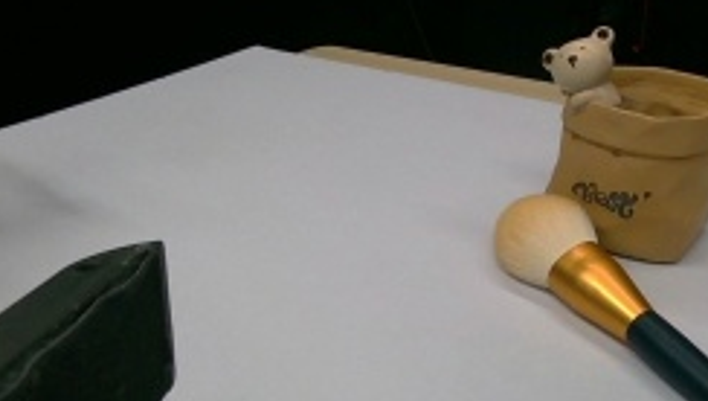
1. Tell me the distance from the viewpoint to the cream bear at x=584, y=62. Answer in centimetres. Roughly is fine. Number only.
28
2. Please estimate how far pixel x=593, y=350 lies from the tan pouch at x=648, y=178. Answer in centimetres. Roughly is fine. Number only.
9
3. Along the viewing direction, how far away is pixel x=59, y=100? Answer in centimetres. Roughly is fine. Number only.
99
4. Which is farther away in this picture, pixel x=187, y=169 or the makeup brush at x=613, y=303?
pixel x=187, y=169
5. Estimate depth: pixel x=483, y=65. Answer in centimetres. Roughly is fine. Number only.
152
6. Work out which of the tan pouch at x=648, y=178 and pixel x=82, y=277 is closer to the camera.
pixel x=82, y=277
